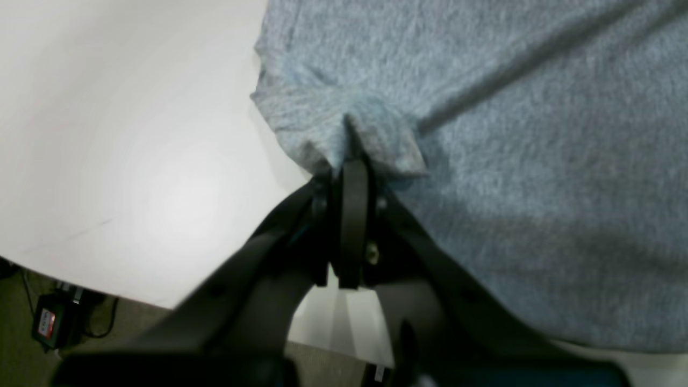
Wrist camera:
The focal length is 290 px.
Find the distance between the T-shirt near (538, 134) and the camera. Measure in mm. 129 millimeters
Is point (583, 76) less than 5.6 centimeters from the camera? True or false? false
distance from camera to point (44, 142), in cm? 16.1 centimeters
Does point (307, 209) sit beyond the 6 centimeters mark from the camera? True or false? true
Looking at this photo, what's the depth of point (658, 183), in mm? 120 millimeters
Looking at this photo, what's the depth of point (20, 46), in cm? 17.1 centimeters
